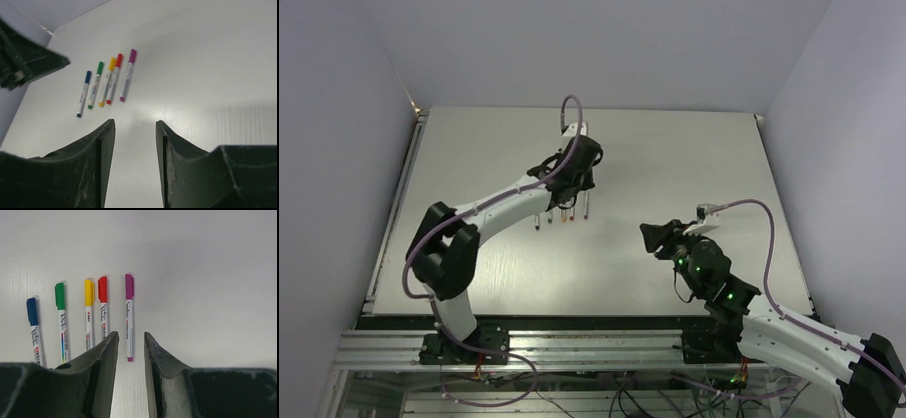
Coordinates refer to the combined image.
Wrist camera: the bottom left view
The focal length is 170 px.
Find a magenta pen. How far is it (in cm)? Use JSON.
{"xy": [129, 323], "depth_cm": 27.7}
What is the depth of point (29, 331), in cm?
25.6
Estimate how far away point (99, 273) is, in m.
0.28
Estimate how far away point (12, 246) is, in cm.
25.7
